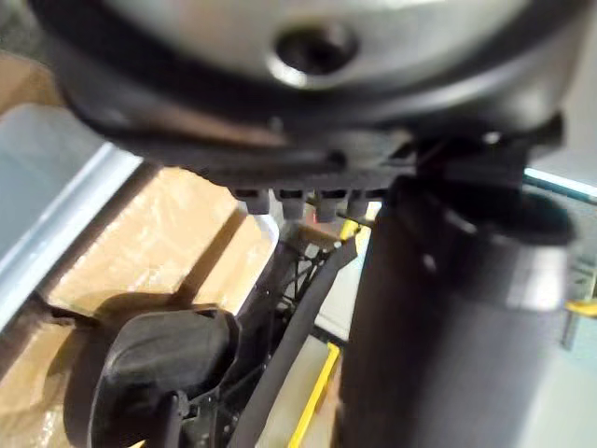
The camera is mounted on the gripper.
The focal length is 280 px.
<question>depth check: the housing at (169,372) vs point (84,221), which is farther</question>
<answer>That would be the housing at (169,372).</answer>
<question>What's the z-distance of point (278,184) from the camera?</question>
<answer>It's 7.7 centimeters away.</answer>
<question>Camera distance of point (168,329)?</question>
<answer>Around 37.0 centimeters.</answer>
<question>How far away does point (72,269) sit from the point where this was shot?</question>
<answer>I'd estimate 25.4 centimeters.</answer>
